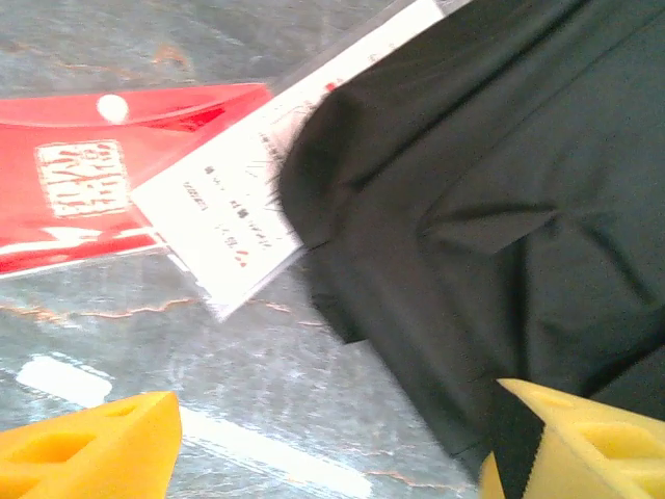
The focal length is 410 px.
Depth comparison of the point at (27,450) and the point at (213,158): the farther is the point at (213,158).
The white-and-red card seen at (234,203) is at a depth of 232 mm.
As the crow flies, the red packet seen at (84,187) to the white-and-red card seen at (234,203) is 76 mm.
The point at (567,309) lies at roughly 270 mm from the camera.
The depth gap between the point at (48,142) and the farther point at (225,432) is 37 mm.
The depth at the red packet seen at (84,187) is 208 mm.
